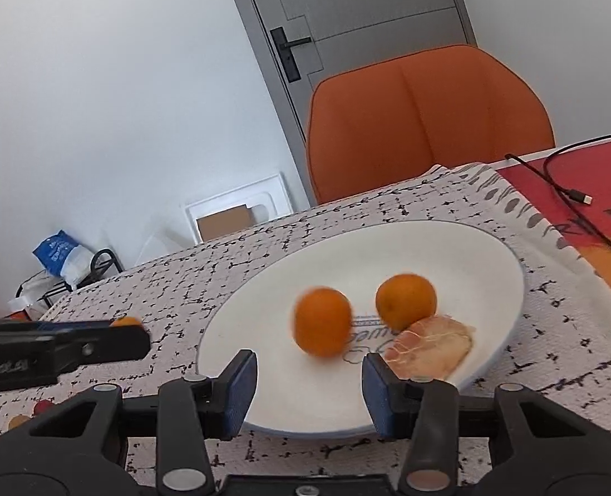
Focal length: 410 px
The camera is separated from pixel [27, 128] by 168 cm.
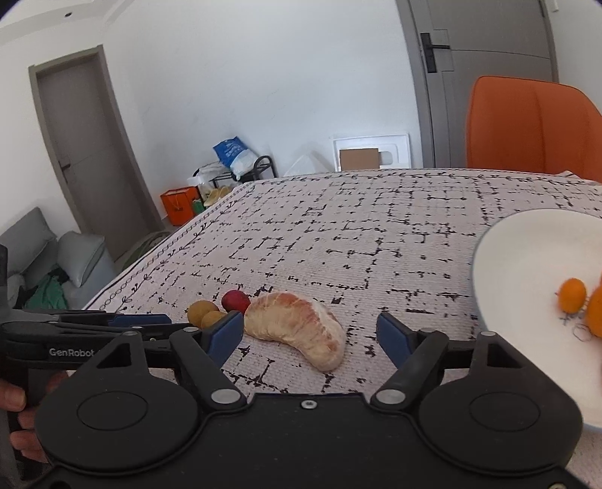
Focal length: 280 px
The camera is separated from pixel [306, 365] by 17 cm.
